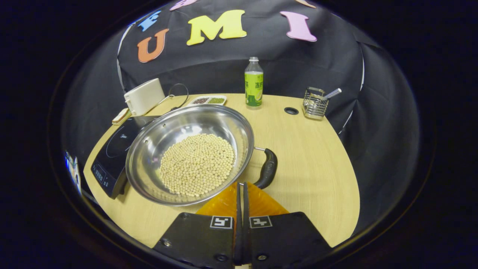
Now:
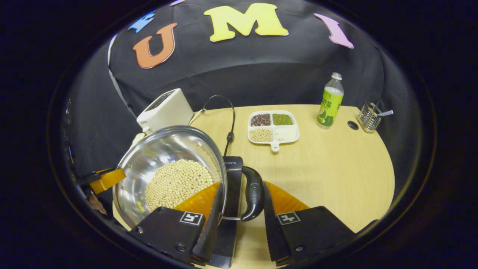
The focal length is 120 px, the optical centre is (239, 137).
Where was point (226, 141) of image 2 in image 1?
hidden
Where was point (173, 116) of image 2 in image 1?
[146, 97]
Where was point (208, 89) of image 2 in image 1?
[180, 81]
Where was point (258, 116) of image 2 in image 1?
[201, 98]
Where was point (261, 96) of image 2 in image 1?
[219, 88]
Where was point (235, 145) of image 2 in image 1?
hidden
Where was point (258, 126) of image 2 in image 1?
[194, 104]
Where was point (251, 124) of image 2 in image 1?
[192, 103]
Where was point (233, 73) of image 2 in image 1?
[198, 69]
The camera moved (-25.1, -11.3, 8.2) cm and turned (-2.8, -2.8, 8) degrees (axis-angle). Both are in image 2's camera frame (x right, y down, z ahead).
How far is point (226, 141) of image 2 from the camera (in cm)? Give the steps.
Same point in image 1: hidden, so can't triangulate
Depth ≈ 37.3 cm
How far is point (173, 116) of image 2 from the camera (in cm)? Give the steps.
Same point in image 1: (146, 97)
Lens distortion: too large to triangulate
Depth ≈ 35.9 cm
